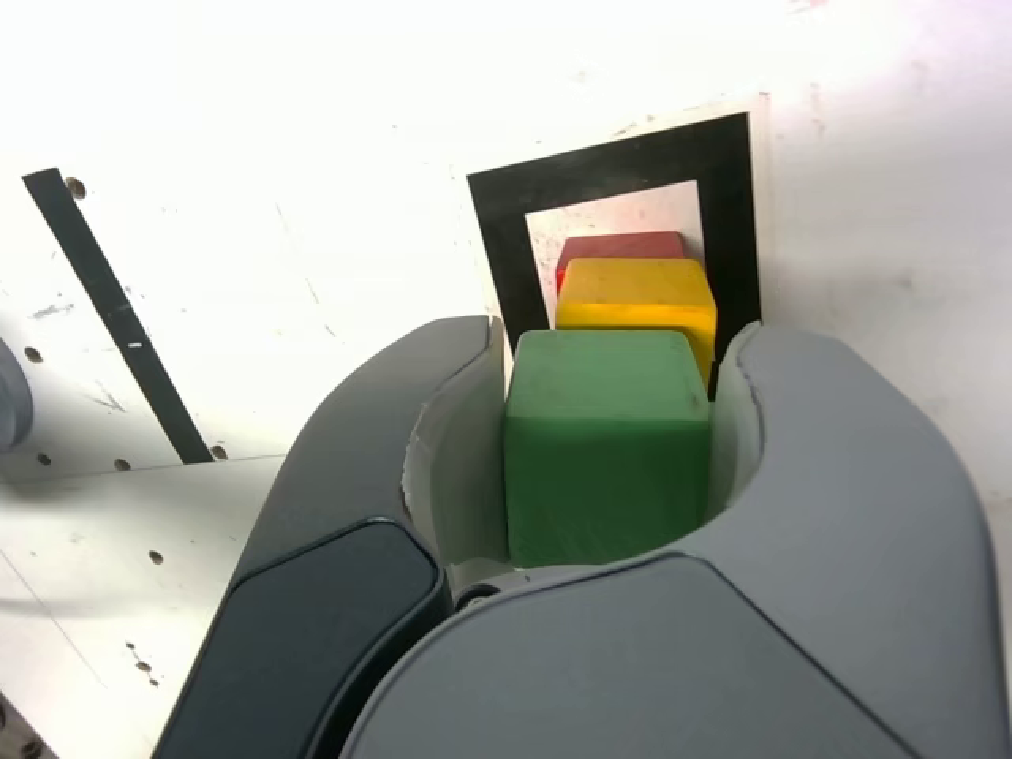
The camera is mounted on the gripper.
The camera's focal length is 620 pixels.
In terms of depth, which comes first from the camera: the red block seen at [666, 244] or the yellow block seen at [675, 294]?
Of the red block seen at [666, 244] and the yellow block seen at [675, 294], the shallower in depth is the yellow block.
